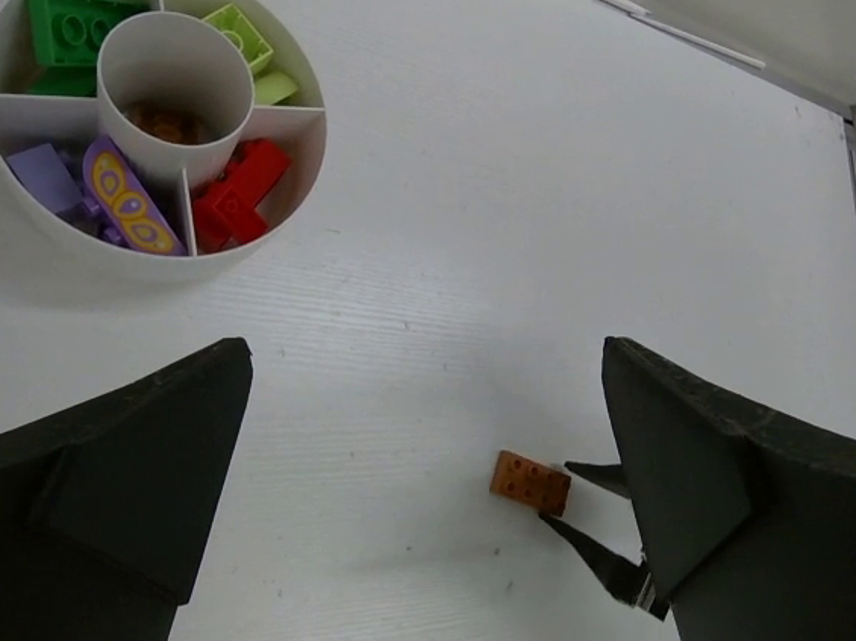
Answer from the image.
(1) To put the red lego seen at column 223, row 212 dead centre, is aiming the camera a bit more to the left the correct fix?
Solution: yes
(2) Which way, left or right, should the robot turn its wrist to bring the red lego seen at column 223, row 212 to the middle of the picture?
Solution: left
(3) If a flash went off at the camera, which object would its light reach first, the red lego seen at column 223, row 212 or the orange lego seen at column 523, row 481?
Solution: the red lego
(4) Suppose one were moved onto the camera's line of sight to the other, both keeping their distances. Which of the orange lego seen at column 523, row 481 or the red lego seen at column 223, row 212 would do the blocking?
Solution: the red lego
